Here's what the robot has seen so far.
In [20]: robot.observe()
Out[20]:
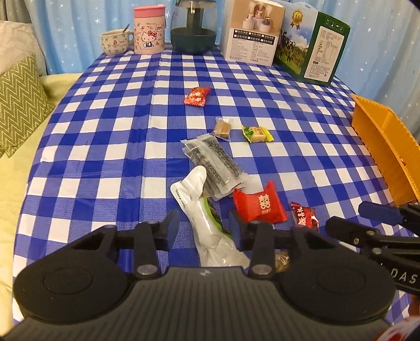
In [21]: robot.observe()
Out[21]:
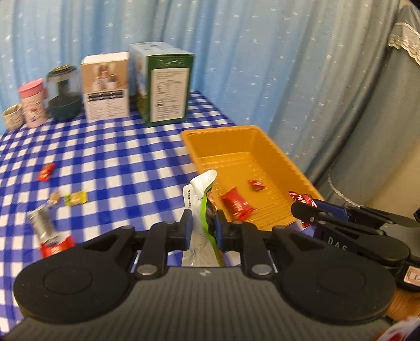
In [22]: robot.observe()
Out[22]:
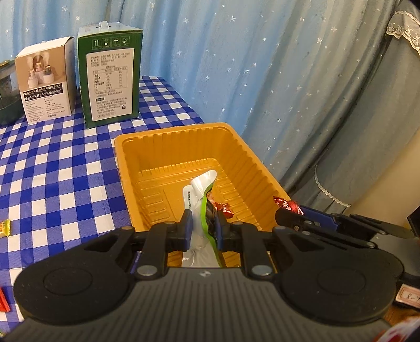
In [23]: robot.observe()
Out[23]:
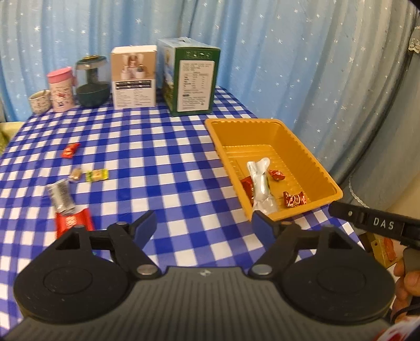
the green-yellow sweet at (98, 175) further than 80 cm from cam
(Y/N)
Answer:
N.
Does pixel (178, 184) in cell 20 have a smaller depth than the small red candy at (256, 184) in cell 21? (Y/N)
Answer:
Y.
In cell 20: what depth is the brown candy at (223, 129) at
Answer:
~26.4 cm.
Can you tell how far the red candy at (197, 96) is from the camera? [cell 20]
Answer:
~29.5 cm.
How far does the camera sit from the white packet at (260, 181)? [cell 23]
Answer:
~32.7 cm.
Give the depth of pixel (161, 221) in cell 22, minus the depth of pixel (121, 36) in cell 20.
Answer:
-13.2 cm.
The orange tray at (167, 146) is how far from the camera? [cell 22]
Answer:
~32.6 cm.
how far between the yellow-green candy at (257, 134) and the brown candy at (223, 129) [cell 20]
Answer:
~4.8 cm.
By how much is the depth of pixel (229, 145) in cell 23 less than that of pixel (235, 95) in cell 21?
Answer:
41.0 cm.
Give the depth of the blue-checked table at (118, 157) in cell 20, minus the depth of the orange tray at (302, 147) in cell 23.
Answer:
-17.7 cm.
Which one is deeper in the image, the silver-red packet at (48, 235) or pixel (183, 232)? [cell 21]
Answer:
The silver-red packet at (48, 235).
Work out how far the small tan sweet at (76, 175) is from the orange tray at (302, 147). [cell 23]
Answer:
~48.4 cm.
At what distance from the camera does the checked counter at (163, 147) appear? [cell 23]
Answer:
~43.5 cm.
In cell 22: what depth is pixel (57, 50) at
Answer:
~26.7 cm.
